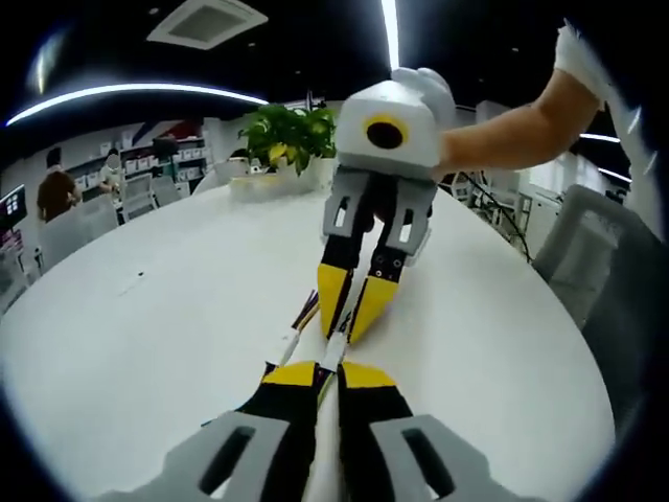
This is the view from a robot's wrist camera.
Depth check: is the surface at 247,281 in front of the surface at 355,391 from the camera's point of view?
no
Find the potted plant and give the pixel.
291,136
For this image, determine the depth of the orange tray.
not found
Roughly how far is the surface at 148,295 from the surface at 261,392 in the actual scene?
237 mm
